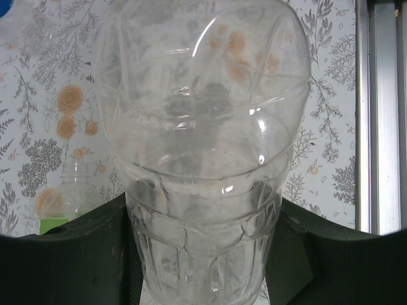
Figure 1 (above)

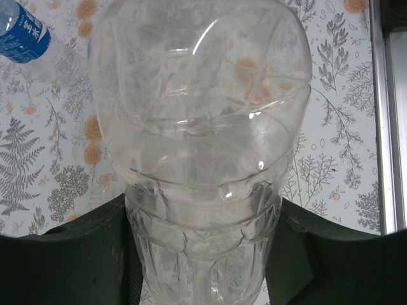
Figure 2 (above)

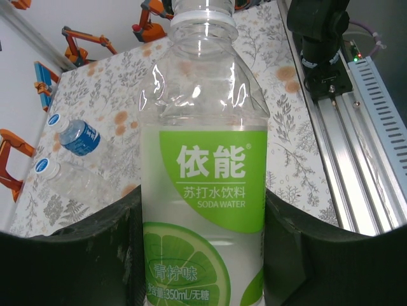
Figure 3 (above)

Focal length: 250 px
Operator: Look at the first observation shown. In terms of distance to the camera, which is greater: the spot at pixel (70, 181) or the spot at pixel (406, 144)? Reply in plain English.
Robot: Probably the spot at pixel (70, 181).
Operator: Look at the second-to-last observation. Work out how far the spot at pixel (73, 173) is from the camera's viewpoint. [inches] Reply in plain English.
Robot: Somewhere near 14.3 in.
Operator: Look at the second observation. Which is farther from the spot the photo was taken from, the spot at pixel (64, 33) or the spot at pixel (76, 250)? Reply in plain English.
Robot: I'd go with the spot at pixel (64, 33).
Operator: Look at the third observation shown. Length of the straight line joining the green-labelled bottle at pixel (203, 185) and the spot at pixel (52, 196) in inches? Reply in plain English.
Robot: Looks like 24.4 in.
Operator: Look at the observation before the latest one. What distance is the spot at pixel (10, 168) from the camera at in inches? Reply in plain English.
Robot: Estimated at 15.4 in.
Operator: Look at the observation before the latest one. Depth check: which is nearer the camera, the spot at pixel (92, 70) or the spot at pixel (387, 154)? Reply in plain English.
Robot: That's the spot at pixel (387, 154).
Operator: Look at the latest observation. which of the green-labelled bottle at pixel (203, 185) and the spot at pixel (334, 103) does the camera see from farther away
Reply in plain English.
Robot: The more distant is the spot at pixel (334, 103).
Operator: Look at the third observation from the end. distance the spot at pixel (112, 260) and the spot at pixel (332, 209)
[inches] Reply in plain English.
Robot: approx 10.3 in
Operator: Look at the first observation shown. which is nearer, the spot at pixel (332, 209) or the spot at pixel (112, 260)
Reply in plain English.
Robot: The spot at pixel (112, 260) sits closer.
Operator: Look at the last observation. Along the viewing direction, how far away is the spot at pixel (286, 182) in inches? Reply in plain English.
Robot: 16.4 in, roughly.
